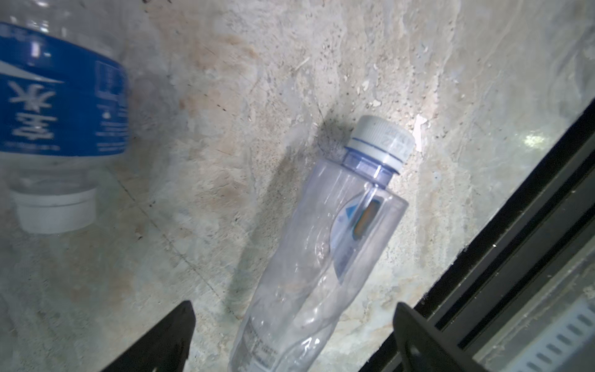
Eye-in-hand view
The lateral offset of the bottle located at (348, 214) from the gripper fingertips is 1 inch right.
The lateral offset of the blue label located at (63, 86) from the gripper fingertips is 4 inches left.
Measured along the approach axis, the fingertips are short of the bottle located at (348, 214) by 1 inch.
